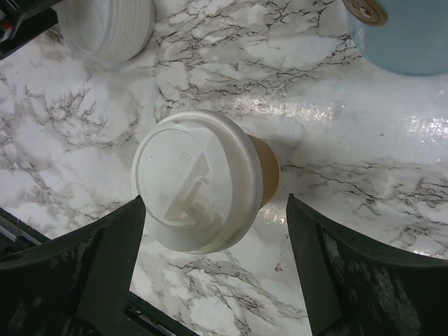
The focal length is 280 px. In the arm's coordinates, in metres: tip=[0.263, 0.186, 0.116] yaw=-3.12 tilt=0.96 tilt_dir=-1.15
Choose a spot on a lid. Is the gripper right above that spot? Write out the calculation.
Lid: pixel (198, 178)
Going straight down, the gripper lands at: (214, 205)
Gap right in the image ≈ -0.007 m
Gap up in the image ≈ 0.015 m
Image right, in the arm's axes = (cos(yaw), sin(yaw)) = (cos(-3.12), sin(-3.12)) = (-1.000, -0.022)
Image up, in the arm's axes = (-sin(yaw), cos(yaw)) = (0.022, -1.000)
Move = gap right * image right + gap up * image up = -0.007 * (-1.000, -0.022) + 0.015 * (0.022, -1.000) = (0.007, -0.015) m
Goal = tip + move = (0.263, 0.186) + (0.007, -0.015) = (0.270, 0.171) m
Distance to move = sqrt(0.007^2 + (-0.015)^2) = 0.017 m
Lined up (within 0.02 m)? 0.017 < 0.02, so yes
